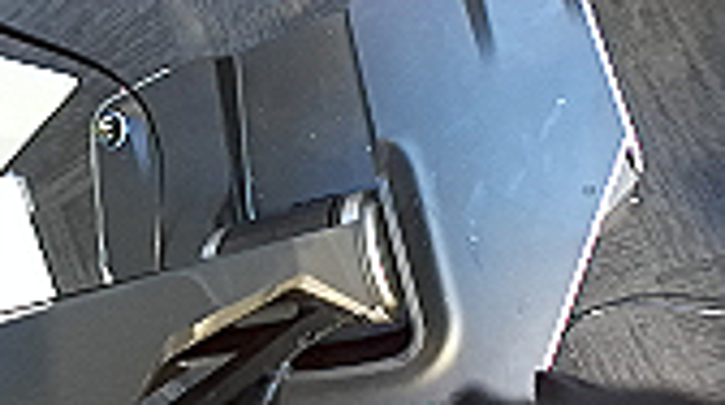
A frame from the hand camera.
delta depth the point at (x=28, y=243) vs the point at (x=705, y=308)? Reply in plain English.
The point at (x=28, y=243) sits 38.3 cm further back.
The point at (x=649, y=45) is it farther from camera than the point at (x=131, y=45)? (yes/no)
no
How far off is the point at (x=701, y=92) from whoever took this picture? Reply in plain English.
Depth: 55.8 cm.
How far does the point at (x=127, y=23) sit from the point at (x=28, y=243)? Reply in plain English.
About 60.0 cm.
